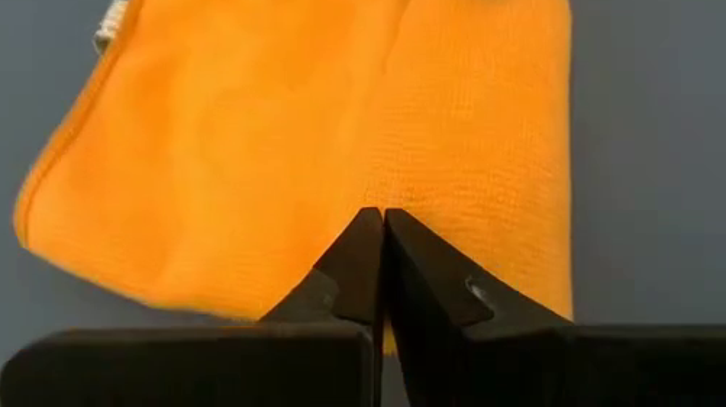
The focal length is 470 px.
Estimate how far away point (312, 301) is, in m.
0.064
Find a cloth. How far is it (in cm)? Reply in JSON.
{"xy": [325, 81], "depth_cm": 17.0}
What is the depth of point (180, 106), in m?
0.172
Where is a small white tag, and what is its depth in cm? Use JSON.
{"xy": [109, 25], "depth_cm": 19.1}
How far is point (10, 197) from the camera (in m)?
0.164
